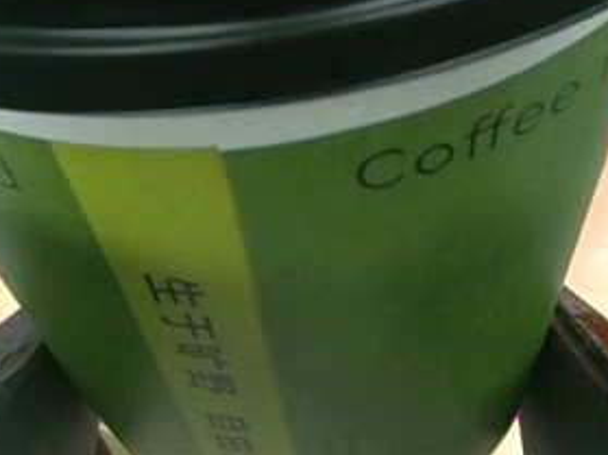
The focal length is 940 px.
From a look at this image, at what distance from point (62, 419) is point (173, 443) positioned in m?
0.017

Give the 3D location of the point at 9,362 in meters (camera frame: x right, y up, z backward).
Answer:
(-0.033, -0.015, -0.106)

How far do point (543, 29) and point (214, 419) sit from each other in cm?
6.0

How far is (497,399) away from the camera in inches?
4.52

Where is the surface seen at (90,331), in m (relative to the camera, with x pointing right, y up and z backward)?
(-0.021, -0.010, -0.093)

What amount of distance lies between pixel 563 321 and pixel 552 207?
4.8 centimetres

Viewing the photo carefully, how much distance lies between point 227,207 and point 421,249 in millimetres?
17

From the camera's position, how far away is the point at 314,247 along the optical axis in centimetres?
7.1

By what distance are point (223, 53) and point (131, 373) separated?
0.054 metres

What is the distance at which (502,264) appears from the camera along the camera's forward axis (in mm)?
82

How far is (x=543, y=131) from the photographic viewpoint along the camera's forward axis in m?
0.067

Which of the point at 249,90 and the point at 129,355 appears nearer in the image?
the point at 249,90

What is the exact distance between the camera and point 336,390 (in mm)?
92

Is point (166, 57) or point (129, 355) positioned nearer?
point (166, 57)

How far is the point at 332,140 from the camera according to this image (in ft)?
0.196

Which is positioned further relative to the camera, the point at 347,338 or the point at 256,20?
the point at 347,338

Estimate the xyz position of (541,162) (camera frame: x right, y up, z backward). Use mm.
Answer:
(18, 5, -70)

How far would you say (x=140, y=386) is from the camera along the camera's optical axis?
10.0 cm

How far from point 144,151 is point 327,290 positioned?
2.2 centimetres

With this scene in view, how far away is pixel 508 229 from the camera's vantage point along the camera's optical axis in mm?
77

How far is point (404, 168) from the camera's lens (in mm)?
64
